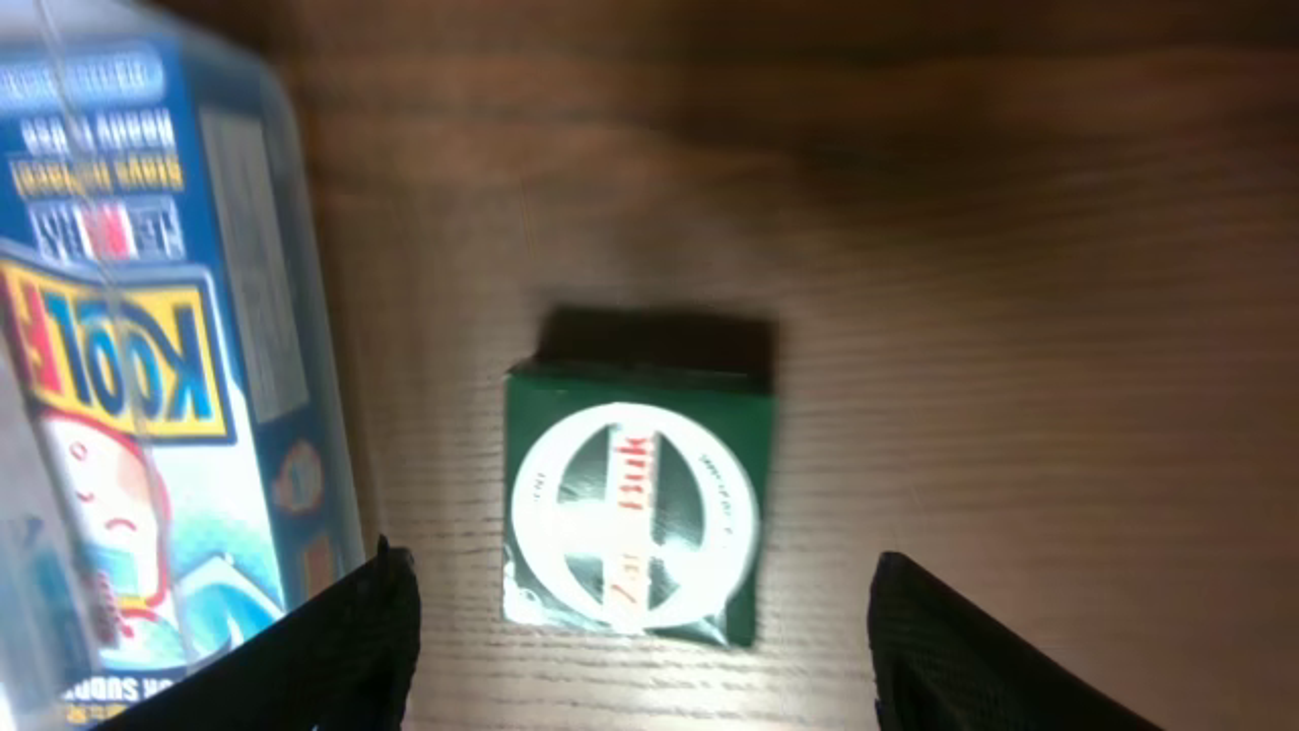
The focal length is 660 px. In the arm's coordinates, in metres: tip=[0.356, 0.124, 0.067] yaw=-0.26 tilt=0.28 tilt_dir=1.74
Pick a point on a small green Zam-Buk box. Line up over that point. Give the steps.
Small green Zam-Buk box: at (638, 443)
Spot straight below the gripper: (673, 475)
Gap right in the image ≈ -0.008 m
Gap up in the image ≈ 0.007 m
Image right, in the arm's axes = (cos(yaw), sin(yaw)) = (cos(-0.26), sin(-0.26)) = (0.966, -0.257)
Image up, in the arm's axes = (-sin(yaw), cos(yaw)) = (0.257, 0.966)
Move = gap right × image right + gap up × image up = -0.008 × (0.966, -0.257) + 0.007 × (0.257, 0.966) = (-0.006, 0.009) m
Target = tip + move = (0.356, 0.124) + (-0.006, 0.009) = (0.350, 0.133) m
Length of the move = √((-0.006)² + 0.009²) = 0.011 m
Lined up before moving (within 0.02 m)? 0.011 < 0.02, so yes
